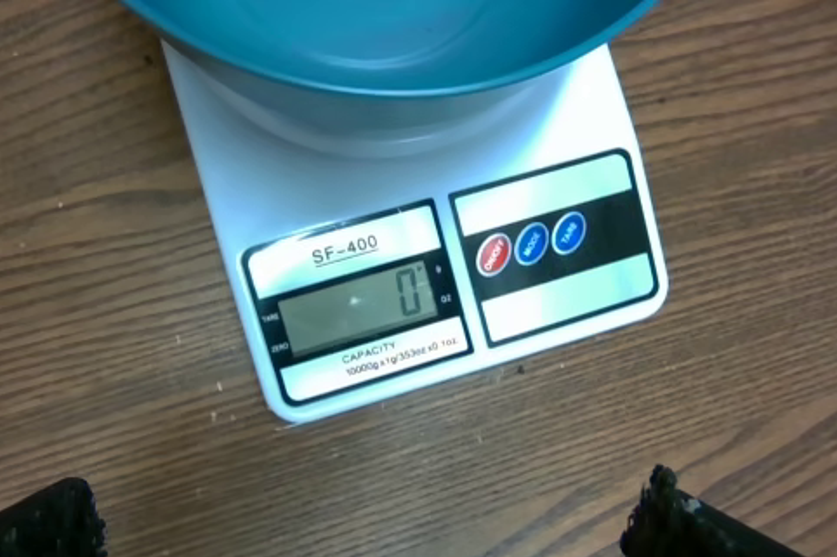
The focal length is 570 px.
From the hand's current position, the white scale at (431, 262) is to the right.
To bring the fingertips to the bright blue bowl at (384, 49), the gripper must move 0.3 centimeters right, 6.9 centimeters up and 14.2 centimeters forward.
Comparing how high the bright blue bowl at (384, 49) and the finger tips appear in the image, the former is higher.
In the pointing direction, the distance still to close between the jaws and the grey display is 10.6 centimeters.
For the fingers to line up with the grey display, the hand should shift 0.1 centimeters right.
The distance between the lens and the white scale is 19.6 centimeters.
